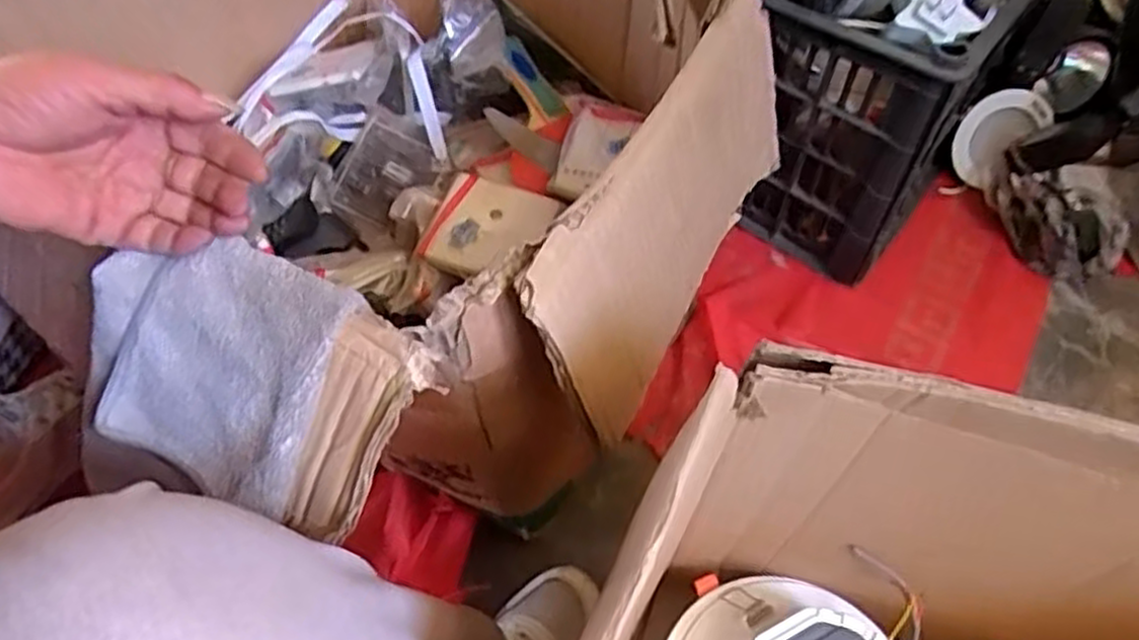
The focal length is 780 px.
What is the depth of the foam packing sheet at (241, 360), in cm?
38.1
